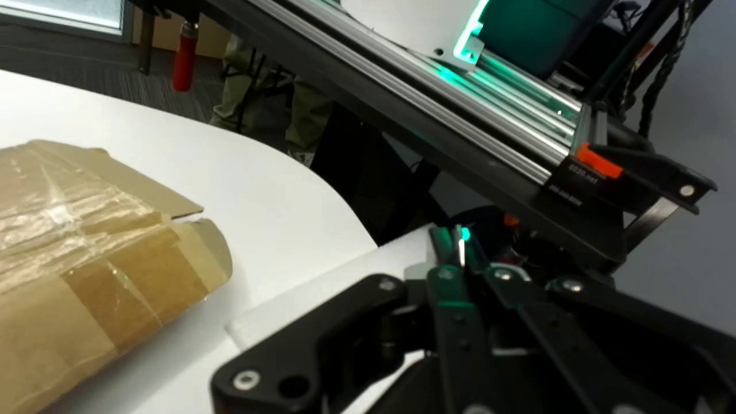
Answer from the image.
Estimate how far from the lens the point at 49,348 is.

6.1 in.

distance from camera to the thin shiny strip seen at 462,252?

5.7 in.

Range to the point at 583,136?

17.1 in.

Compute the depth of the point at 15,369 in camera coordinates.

5.8 in.

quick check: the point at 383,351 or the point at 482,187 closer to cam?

The point at 383,351.

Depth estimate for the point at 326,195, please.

16.1 in.

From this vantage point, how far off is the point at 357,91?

15.5 in.

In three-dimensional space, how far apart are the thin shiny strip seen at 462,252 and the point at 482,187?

8.8 in.

